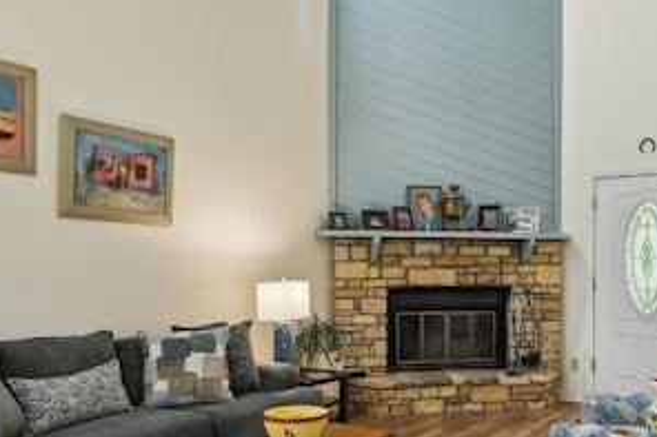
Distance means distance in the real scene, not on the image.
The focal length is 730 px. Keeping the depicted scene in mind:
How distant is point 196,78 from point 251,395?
7.30 ft

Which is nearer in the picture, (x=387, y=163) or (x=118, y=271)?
(x=118, y=271)

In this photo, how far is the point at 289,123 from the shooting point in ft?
19.3

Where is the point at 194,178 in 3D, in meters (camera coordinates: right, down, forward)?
(-0.89, -0.26, 5.06)

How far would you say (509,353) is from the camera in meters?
6.25

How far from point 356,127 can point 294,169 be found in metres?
0.82

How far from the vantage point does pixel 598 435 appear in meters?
2.65

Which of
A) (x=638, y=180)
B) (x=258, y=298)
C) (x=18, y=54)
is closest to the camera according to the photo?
(x=18, y=54)

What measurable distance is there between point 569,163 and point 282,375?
347cm

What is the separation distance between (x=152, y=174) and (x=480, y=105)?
10.3 feet

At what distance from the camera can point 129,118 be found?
4.64 meters

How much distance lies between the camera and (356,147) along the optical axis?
6388 mm

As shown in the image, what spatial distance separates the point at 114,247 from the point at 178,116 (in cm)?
101

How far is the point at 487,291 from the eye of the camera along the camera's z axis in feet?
20.9

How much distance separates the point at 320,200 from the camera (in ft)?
20.2

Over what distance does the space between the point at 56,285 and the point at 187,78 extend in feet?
5.44

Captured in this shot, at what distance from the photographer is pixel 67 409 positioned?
11.4 feet

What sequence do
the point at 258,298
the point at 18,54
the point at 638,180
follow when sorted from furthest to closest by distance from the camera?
1. the point at 638,180
2. the point at 258,298
3. the point at 18,54

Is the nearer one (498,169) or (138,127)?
(138,127)

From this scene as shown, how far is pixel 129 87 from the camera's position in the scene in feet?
15.3

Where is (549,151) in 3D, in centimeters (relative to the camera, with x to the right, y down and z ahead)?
(203, -61, 650)

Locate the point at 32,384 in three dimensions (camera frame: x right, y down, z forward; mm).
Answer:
(-1328, 762, 3431)
